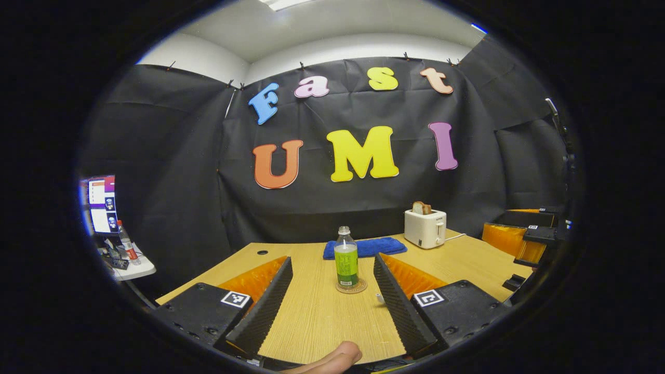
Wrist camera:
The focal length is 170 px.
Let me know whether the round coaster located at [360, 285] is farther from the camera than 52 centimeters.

No

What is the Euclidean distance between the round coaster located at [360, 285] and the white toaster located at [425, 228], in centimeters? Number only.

34.0

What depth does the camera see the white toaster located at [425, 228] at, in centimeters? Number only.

52.8

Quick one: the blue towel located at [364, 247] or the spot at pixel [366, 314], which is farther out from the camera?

blue towel located at [364, 247]

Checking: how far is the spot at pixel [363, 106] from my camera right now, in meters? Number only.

0.742

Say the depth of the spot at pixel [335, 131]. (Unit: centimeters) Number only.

74.2

